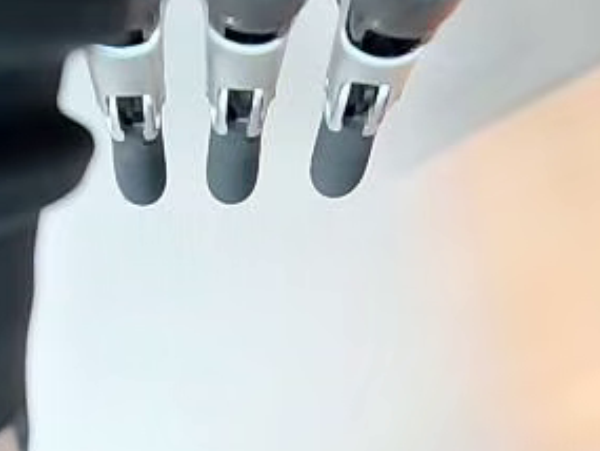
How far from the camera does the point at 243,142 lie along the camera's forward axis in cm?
17.3

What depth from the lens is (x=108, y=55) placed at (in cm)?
13.6

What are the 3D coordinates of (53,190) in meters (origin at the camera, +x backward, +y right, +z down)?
(-0.066, -0.026, -0.004)

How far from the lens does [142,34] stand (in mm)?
131

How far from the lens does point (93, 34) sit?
6.3 centimetres

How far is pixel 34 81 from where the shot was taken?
6.1cm

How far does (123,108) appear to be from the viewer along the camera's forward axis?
15.4cm

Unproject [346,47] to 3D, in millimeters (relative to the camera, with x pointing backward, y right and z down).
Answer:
(-141, 8, -35)

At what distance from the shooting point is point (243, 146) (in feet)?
0.573

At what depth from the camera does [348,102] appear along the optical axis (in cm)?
15.3

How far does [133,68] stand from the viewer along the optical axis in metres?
0.140
